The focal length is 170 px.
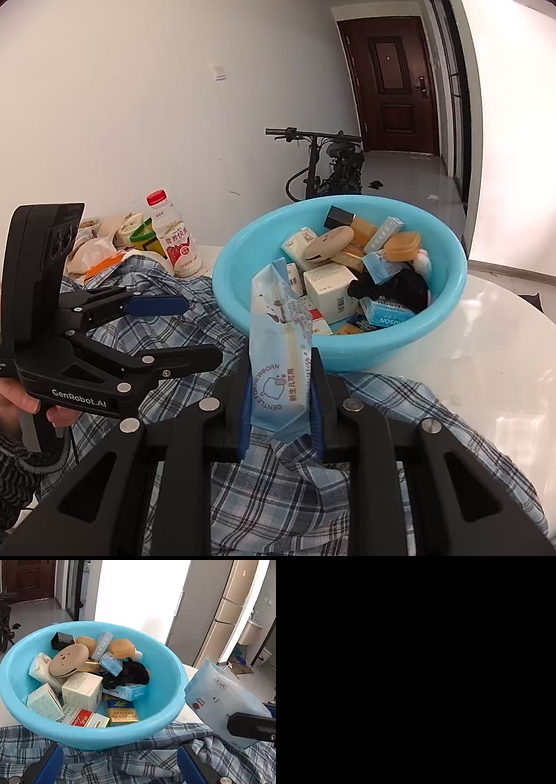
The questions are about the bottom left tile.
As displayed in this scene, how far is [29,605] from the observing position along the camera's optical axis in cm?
285.7

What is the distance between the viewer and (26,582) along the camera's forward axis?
2745mm

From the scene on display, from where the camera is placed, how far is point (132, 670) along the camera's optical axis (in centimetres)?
33.8

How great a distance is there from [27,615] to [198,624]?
8.796 feet

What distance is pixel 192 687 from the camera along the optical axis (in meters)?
0.131

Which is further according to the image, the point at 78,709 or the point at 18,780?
the point at 78,709

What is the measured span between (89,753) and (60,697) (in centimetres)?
13.4

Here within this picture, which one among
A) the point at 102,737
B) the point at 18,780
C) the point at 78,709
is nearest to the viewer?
the point at 18,780

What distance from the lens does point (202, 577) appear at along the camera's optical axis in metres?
1.458

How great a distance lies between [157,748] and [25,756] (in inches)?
8.63

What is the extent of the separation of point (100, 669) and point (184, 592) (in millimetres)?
1751

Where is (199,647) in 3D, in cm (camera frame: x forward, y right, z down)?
(173.7, 66.3, -27.6)

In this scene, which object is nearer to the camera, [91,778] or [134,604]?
[91,778]

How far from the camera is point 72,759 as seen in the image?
22.2 centimetres

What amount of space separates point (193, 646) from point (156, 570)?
2.921 ft

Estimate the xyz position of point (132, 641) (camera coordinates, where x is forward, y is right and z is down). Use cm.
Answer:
(37.7, -1.2, -6.8)

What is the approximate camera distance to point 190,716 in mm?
375

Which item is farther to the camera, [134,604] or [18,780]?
[134,604]

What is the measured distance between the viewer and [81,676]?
0.302m

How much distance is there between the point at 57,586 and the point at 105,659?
12.170 ft

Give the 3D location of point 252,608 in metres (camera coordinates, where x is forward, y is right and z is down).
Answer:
(1.835, 1.563, -0.940)

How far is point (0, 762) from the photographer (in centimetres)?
17.0

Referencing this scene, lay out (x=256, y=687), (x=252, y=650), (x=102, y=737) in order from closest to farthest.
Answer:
(x=102, y=737) → (x=256, y=687) → (x=252, y=650)
